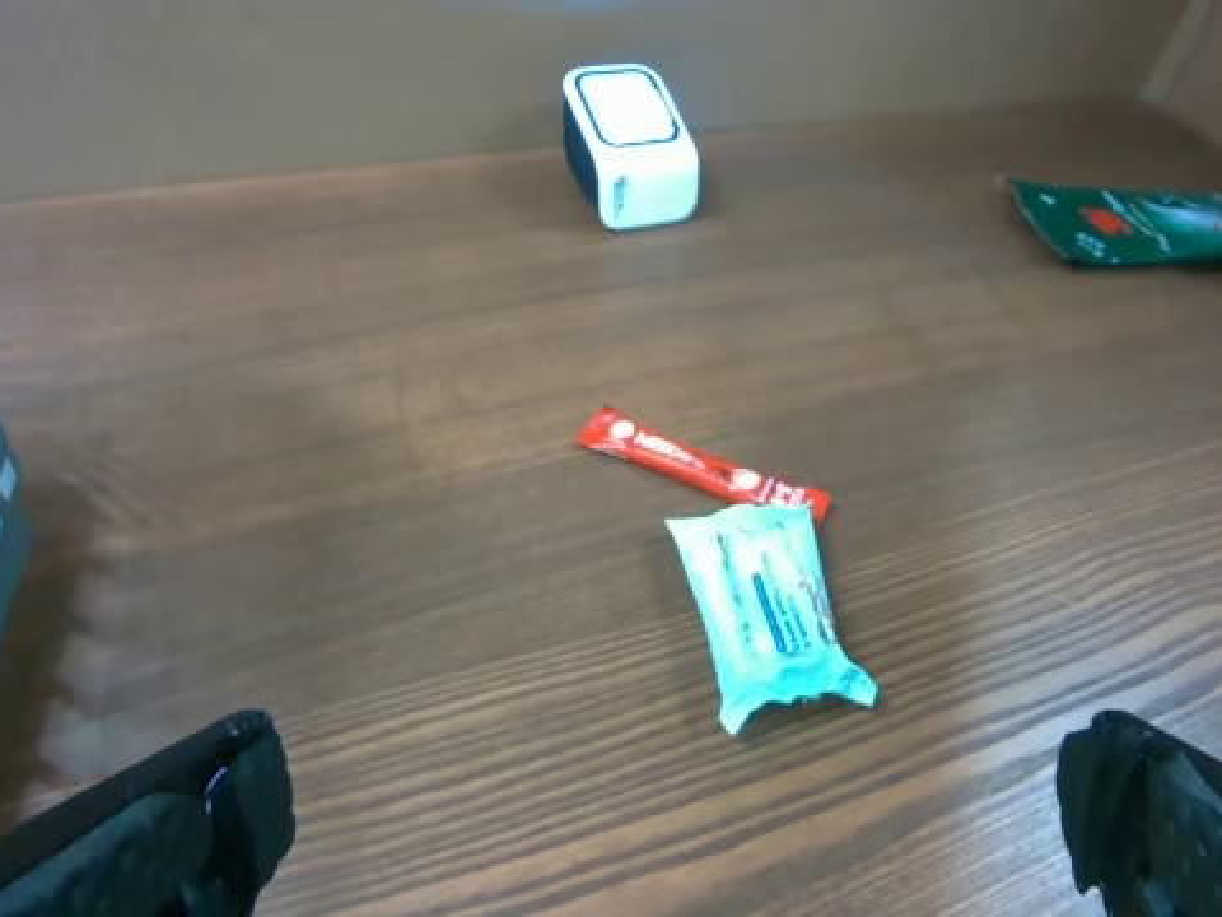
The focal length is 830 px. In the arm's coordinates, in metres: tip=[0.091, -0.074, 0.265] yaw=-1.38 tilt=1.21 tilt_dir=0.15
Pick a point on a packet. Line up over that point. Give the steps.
Packet: pixel (749, 551)
Where the gripper would land: below the image
Gap right in the image ≈ 0.062 m
Gap up in the image ≈ 0.219 m
Image right, in the arm's axes = (cos(yaw), sin(yaw)) = (cos(-1.38), sin(-1.38)) = (0.190, -0.982)
Image up, in the arm's axes = (-sin(yaw), cos(yaw)) = (0.982, 0.190)
Move = gap right × image right + gap up × image up = 0.062 × (0.190, -0.982) + 0.219 × (0.982, 0.190) = (0.227, -0.019) m
Goal = tip + move = (0.091, -0.074) + (0.227, -0.019) = (0.318, -0.093) m
Distance to move = √(0.227² + (-0.019)²) = 0.228 m
Already lined up (within 0.02 m)? 0.228 ≥ 0.02, so no
